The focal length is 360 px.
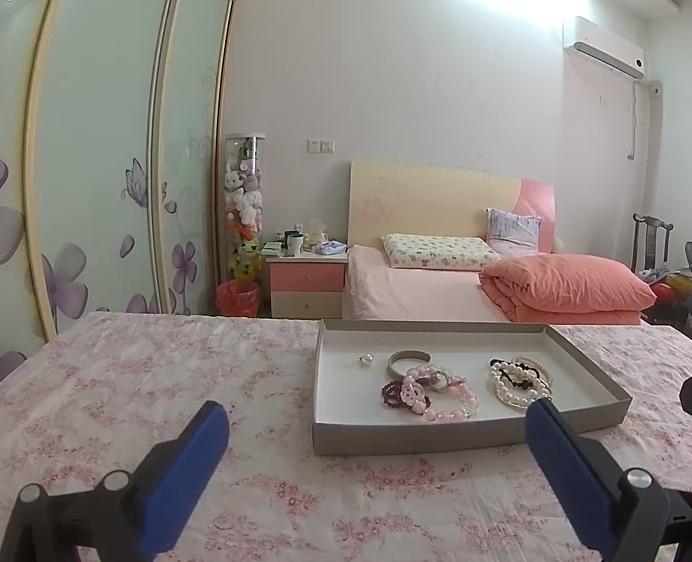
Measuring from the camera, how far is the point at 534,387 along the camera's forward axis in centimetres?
35.5

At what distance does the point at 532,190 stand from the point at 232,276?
2102mm

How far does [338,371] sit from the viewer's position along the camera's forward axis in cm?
39.5

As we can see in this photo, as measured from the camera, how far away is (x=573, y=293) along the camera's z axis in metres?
1.16

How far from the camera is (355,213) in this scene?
2.24m

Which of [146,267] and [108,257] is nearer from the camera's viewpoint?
[108,257]

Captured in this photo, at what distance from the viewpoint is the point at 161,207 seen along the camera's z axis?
1427 millimetres

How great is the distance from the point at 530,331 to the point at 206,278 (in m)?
2.03

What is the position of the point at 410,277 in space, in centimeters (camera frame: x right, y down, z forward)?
(31.5, -1.7, 174.0)

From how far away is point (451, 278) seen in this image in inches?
69.16

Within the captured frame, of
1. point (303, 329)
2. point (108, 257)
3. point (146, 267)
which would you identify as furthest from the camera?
point (146, 267)

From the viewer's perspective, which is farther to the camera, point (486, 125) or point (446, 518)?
point (486, 125)

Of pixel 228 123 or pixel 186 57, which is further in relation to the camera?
pixel 228 123

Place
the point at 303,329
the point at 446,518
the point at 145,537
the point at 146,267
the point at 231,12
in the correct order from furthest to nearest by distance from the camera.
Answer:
the point at 231,12, the point at 146,267, the point at 303,329, the point at 446,518, the point at 145,537

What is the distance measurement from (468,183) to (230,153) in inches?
59.90

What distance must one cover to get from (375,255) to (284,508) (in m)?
1.93

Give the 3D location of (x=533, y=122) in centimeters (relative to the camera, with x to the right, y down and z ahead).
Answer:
(131.6, -117.3, 216.1)

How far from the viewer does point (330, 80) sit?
6.764 feet

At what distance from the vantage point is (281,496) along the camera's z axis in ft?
0.73

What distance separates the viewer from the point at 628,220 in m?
2.40

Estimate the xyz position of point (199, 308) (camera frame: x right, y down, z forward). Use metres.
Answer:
(-0.869, 0.150, 2.010)

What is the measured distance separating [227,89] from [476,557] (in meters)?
2.51

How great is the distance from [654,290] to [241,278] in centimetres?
265.6
